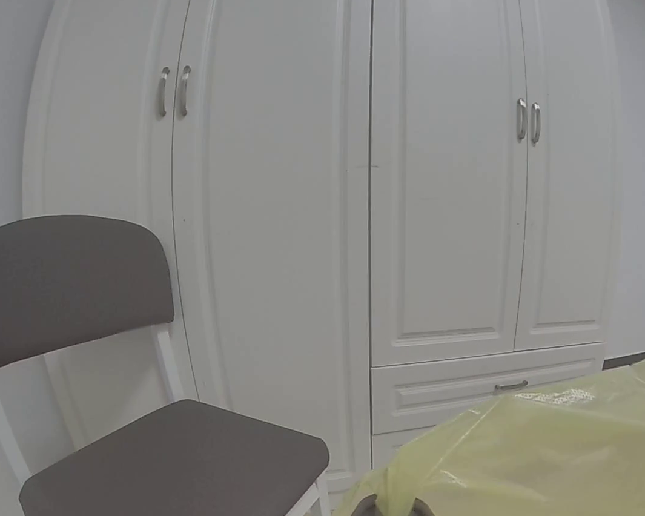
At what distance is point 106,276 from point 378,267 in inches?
20.40

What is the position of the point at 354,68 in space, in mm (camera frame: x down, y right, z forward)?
(-408, 53, 649)

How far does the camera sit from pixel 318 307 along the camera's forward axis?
667mm

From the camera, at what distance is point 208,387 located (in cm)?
65.8

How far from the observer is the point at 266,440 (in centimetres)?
42.9

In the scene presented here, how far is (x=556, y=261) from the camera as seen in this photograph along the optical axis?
2.297 ft

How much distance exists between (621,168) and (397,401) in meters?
0.967

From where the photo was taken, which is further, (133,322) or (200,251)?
(200,251)

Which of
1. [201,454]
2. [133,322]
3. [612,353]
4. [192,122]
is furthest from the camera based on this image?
[612,353]

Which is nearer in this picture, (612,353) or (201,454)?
(201,454)

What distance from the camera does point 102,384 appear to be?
2.093ft

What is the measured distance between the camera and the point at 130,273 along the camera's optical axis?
549 mm

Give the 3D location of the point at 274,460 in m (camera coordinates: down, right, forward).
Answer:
(0.270, -0.077, 0.375)

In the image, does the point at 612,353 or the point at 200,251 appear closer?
the point at 200,251

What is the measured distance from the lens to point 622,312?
133.4 centimetres

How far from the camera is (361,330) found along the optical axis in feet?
2.214

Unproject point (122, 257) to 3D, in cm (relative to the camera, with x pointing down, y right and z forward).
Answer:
(-1.7, -36.0, 54.1)

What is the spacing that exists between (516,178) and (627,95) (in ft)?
5.324

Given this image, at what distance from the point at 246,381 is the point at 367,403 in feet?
0.937

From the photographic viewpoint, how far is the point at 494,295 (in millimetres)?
693

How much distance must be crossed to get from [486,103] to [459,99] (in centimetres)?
7.2

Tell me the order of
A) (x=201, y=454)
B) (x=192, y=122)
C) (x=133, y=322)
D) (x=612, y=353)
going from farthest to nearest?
(x=612, y=353)
(x=192, y=122)
(x=133, y=322)
(x=201, y=454)

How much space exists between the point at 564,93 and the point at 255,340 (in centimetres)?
101.2
